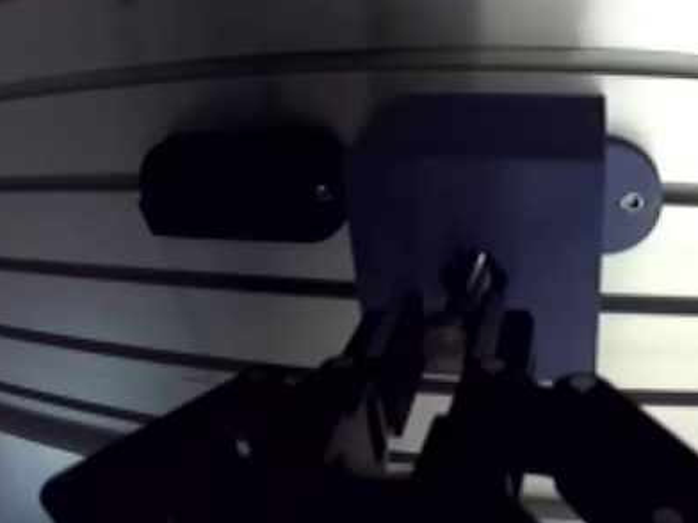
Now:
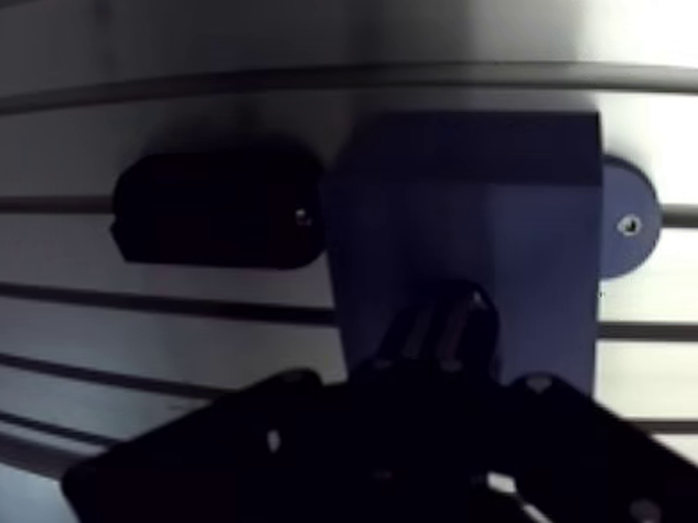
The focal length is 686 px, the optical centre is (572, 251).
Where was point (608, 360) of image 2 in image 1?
[608, 331]
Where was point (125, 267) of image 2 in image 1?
[148, 242]
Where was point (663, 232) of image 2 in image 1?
[664, 209]
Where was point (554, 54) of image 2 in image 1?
[559, 39]
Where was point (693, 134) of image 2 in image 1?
[690, 116]
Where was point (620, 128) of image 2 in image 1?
[623, 110]
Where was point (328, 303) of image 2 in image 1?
[349, 275]
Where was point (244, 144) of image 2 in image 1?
[265, 124]
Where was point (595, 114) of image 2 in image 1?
[600, 97]
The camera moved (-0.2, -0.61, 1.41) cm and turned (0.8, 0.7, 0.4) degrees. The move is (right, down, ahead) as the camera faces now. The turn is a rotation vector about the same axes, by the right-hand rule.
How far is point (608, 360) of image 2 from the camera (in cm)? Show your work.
Same point in image 1: (608, 331)
Lens distortion: small
Without the rotation = (608, 331) rotated by (-0.8, -0.7, -0.4) degrees = (600, 340)
Parallax in y = 340 - 360 = -20 px
Pixels from centre = 340 - 251 = 89 px
Depth = (focal length * move down - pixels from centre * move ahead) / parallax = (686 * (-0.61) - 89 * 1.41) / (-20) = (-418.46 - 125.49) / (-20) = -543.95 / (-20) = 27.2 cm
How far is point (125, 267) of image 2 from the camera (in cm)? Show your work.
Same point in image 1: (148, 242)
Lens distortion: too large to triangulate
Estimated depth ~ 26.3 cm
